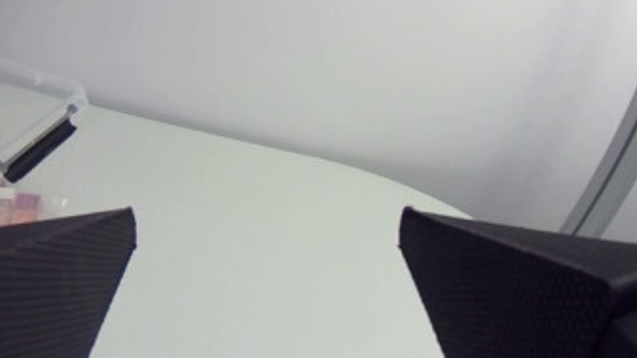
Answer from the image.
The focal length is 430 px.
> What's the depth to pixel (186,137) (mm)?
698 mm from the camera.
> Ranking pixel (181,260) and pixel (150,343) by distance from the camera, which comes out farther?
Pixel (181,260) is further.
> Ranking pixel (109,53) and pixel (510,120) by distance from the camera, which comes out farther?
Pixel (510,120) is further away.
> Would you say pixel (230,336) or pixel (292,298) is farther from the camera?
Farther: pixel (292,298)
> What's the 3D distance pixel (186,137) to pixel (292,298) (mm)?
353 mm
